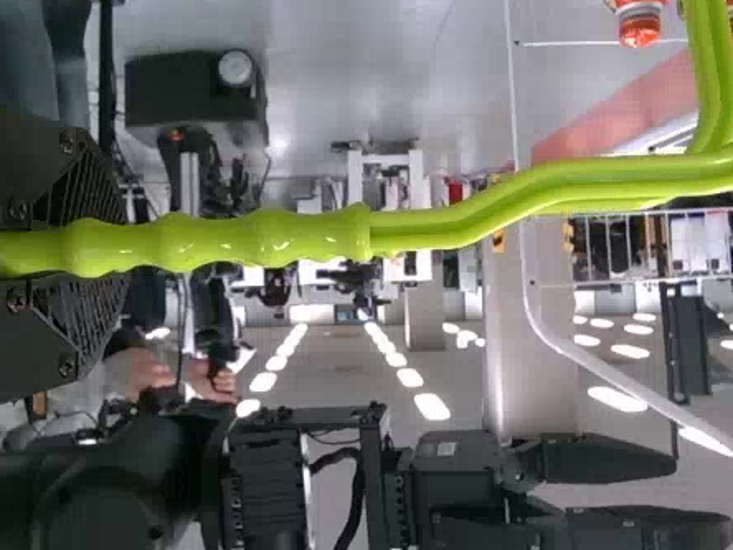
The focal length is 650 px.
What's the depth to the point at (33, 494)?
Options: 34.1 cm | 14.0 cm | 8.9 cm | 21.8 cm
34.1 cm
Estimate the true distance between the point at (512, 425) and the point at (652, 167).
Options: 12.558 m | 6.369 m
6.369 m
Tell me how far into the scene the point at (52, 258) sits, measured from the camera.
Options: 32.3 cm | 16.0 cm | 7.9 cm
16.0 cm
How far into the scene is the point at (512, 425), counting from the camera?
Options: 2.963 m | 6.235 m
6.235 m
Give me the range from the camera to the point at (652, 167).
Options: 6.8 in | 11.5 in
6.8 in
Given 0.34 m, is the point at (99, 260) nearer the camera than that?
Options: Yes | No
Yes
